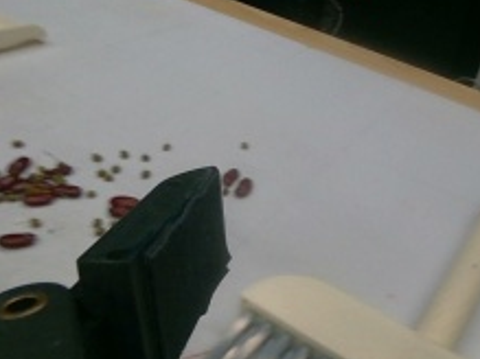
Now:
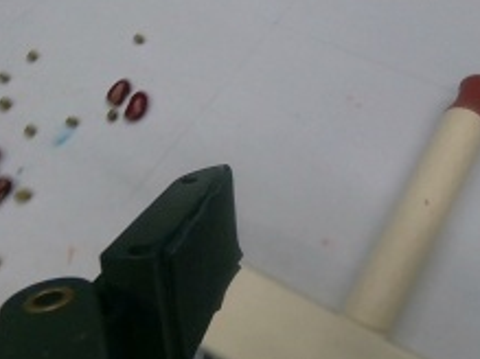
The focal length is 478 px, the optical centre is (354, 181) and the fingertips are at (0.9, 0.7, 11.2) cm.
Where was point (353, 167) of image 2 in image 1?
[411, 245]
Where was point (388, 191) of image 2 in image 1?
[439, 266]
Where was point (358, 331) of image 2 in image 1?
[431, 345]
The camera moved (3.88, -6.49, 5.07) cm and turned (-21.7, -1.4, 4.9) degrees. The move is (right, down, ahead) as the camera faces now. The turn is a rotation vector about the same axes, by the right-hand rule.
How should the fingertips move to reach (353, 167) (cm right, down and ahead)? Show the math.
Same point in image 1: (411, 245)
Lens distortion: small
Corrected for the turn = (411, 245) rotated by (21.7, 1.4, -4.9) degrees = (422, 55)
Disparity in y = 55 - 167 = -112 px
Pixels from centre = 55 - 181 = -126 px
Depth = (focal length * move down - pixels from centre * move ahead) / disparity = (478 * (-6.49) - (-126) * 5.07) / (-112) = (-3102.22 - (-638.82)) / (-112) = -2463.4 / (-112) = 22.0 cm
Right of the camera = (x - centre x) * depth / focal length = (353 - 354) * 22.0 / 478 = 0.0 cm
Down from the camera = (y - centre y) * depth / focal length = (167 - 181) * 22.0 / 478 = -0.6 cm
Offset = (right, down, depth) - fingertips = (0.0, -0.6, 22.0) - (0.9, 0.7, 11.2) = (-0.9, -1.3, 10.8) cm
Is that point where the fingertips would close? no
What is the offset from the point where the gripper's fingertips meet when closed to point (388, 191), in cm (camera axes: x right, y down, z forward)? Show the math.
Same point in image 1: (439, 266)
Lens distortion: small
Corrected for the turn = (439, 266) rotated by (21.7, 1.4, -4.9) degrees = (451, 75)
Disparity in y = 75 - 191 = -116 px
Pixels from centre = 75 - 181 = -106 px
Depth = (focal length * move down - pixels from centre * move ahead) / disparity = (478 * (-6.49) - (-106) * 5.07) / (-116) = (-3102.22 - (-537.42)) / (-116) = -2564.8 / (-116) = 22.1 cm
Right of the camera = (x - centre x) * depth / focal length = (388 - 354) * 22.1 / 478 = 1.6 cm
Down from the camera = (y - centre y) * depth / focal length = (191 - 181) * 22.1 / 478 = 0.5 cm
Offset = (right, down, depth) - fingertips = (1.6, 0.5, 22.1) - (0.9, 0.7, 11.2) = (0.7, -0.2, 10.9) cm
Is that point where the fingertips would close? no
